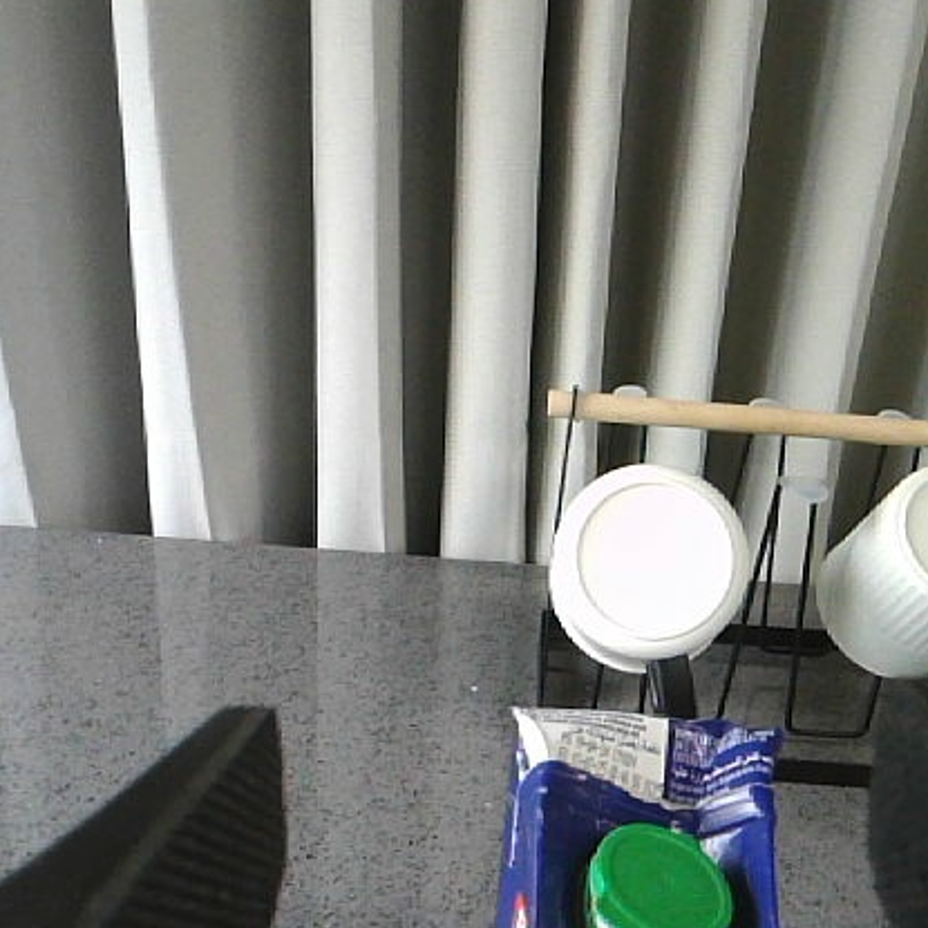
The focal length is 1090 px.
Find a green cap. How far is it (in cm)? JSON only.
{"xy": [660, 902], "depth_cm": 22.0}
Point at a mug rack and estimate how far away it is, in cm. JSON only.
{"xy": [665, 689], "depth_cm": 48.8}
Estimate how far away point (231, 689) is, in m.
0.58
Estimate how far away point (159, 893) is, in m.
0.08
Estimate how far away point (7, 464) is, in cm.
70.2
